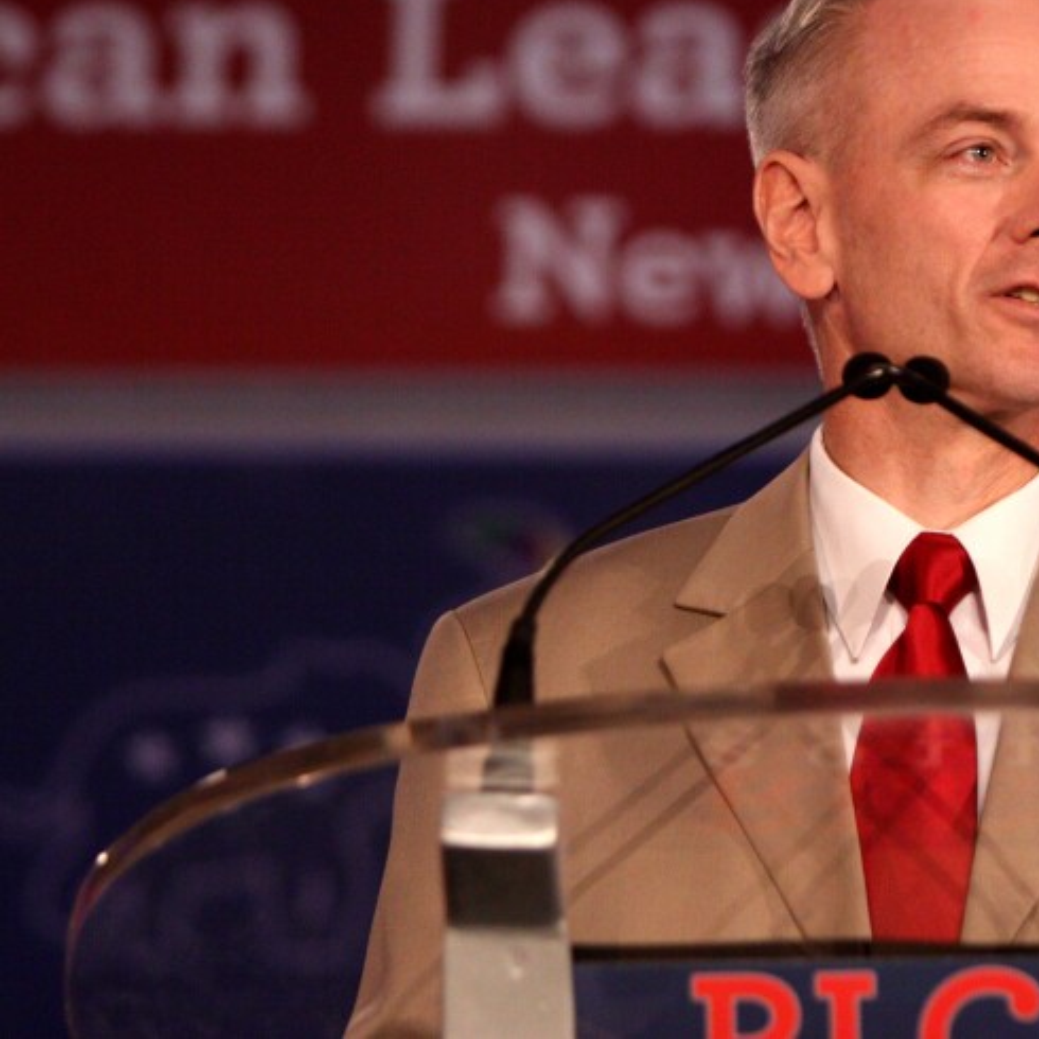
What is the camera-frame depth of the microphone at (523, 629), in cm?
675.4
